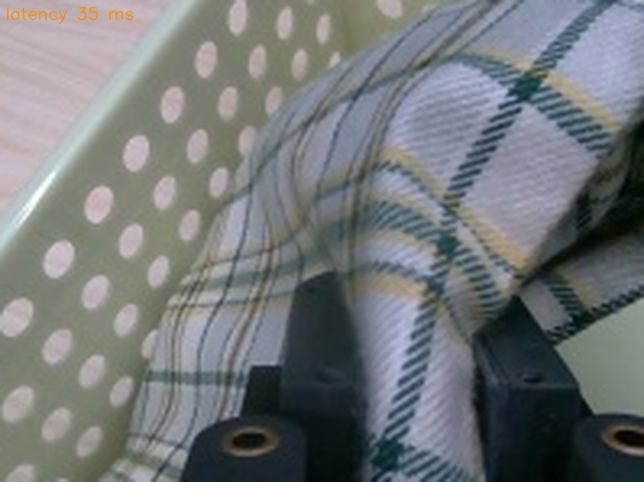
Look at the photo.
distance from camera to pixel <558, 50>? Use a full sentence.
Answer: Measured from the camera, pixel <558, 50> is 80 millimeters away.
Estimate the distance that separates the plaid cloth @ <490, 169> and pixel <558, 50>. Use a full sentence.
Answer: The vector from the plaid cloth @ <490, 169> to pixel <558, 50> has a length of 15 millimeters.
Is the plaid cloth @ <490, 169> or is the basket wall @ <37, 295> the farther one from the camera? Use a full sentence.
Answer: Of the plaid cloth @ <490, 169> and the basket wall @ <37, 295>, the one sitting further away is the basket wall.
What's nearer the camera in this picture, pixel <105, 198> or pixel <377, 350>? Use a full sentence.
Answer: Between pixel <105, 198> and pixel <377, 350>, the one more in the foreground is pixel <377, 350>.
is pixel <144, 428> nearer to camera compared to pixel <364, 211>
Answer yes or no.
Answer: No.
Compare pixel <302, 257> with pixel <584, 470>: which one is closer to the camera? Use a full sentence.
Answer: Between pixel <302, 257> and pixel <584, 470>, the lens is nearest to pixel <584, 470>.
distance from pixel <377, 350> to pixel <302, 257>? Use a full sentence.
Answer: A straight line from pixel <377, 350> to pixel <302, 257> would be 57 millimeters long.
